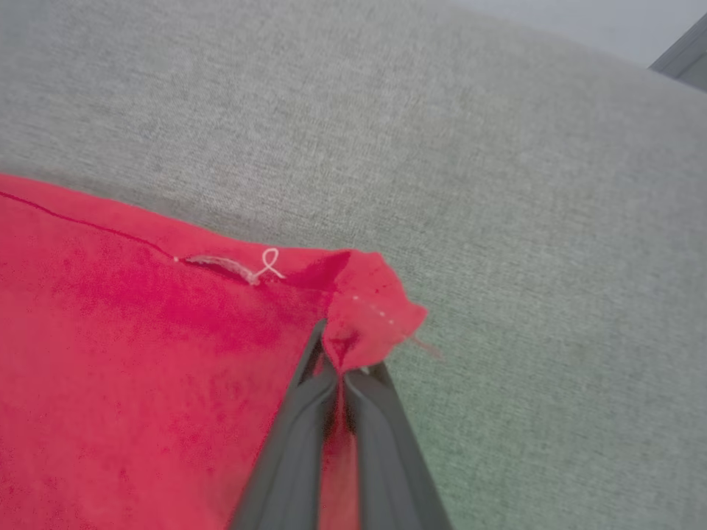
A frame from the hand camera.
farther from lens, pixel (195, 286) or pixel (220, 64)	pixel (220, 64)
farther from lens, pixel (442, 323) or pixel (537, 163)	pixel (537, 163)
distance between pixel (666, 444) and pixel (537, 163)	13.0cm
